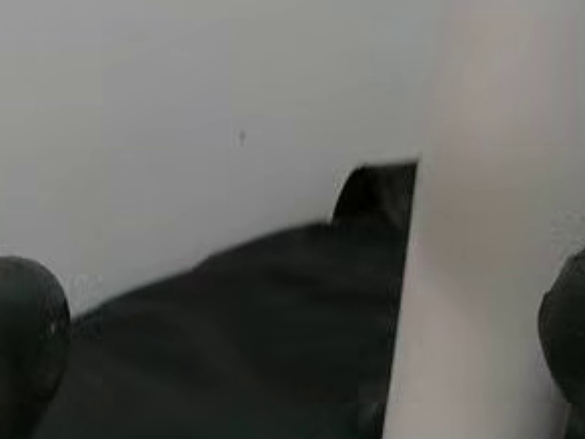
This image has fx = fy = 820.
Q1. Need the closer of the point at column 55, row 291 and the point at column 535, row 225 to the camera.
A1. the point at column 55, row 291

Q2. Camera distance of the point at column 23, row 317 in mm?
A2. approx. 86 millimeters

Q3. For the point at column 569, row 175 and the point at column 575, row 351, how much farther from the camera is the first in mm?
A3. approx. 25 millimeters

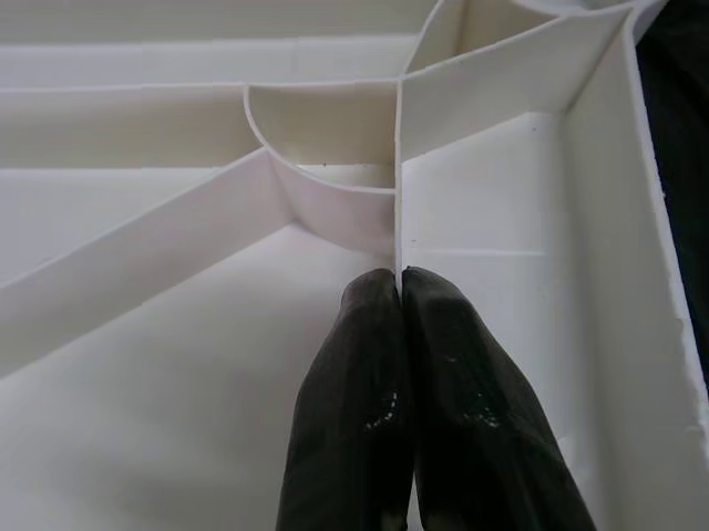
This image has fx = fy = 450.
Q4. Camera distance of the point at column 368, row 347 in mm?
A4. approx. 64 millimeters

